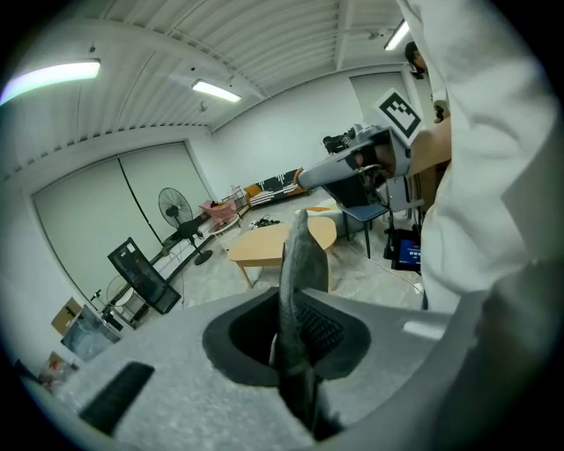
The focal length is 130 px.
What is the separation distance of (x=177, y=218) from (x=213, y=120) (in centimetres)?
302.5

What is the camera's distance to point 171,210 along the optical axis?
192.3cm

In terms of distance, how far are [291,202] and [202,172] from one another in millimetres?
2529

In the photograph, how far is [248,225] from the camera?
2932 mm

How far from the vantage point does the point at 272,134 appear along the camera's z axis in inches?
126.30

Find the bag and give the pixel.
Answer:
(407,253)

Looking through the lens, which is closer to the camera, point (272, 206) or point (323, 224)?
point (323, 224)

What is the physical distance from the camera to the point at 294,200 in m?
3.390

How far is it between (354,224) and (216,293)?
6.107ft

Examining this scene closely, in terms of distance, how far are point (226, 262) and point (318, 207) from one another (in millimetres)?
1623

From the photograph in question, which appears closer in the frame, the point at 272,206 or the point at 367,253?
the point at 367,253

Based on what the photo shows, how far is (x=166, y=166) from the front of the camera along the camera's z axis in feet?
7.720

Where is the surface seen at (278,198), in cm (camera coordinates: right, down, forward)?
(-7.4, -68.5, 384.3)

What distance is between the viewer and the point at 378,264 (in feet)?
3.338

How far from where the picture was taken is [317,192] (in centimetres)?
336.9

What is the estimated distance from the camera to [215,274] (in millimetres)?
1777

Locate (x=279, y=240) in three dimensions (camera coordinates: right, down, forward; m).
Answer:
(-0.014, 0.154, 1.114)

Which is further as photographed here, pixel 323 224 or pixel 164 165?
pixel 164 165
